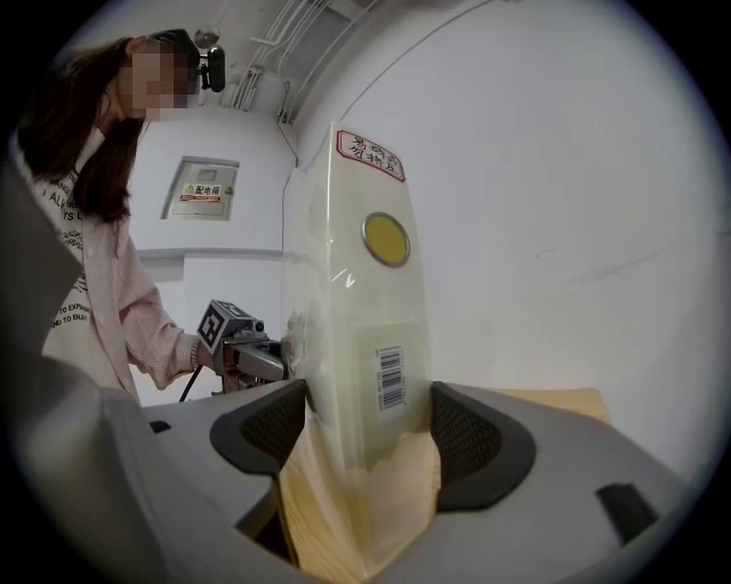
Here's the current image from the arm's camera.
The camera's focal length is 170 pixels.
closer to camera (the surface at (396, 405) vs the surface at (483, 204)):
The surface at (396, 405).
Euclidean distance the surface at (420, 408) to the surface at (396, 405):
19 mm.
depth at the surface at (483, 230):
331 mm.
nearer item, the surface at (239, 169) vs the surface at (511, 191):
The surface at (511, 191).
